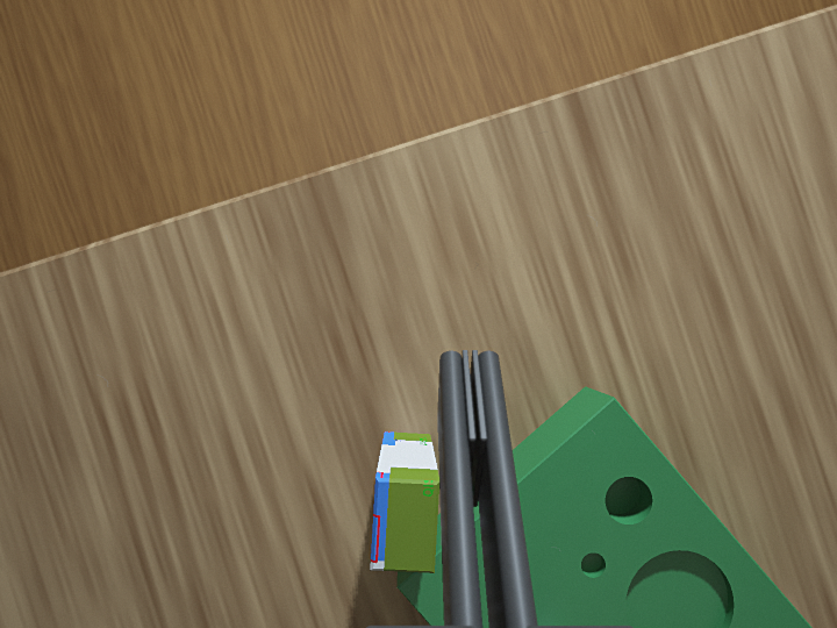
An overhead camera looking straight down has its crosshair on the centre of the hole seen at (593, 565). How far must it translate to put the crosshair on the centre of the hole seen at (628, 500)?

~2.3 centimetres.

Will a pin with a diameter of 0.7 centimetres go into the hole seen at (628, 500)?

Yep.

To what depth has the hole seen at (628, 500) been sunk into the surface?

~0.9 centimetres.

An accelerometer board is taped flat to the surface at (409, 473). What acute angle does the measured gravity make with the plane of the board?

~1 degree.

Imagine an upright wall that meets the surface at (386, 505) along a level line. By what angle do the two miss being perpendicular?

~0 degrees.

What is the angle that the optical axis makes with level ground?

~89 degrees.

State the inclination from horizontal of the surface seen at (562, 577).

~0 degrees.

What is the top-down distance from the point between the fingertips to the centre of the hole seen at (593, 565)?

~7.6 centimetres.

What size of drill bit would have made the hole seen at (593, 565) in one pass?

~0.8 centimetres.

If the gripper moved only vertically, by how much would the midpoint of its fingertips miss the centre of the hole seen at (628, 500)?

~7.0 centimetres.

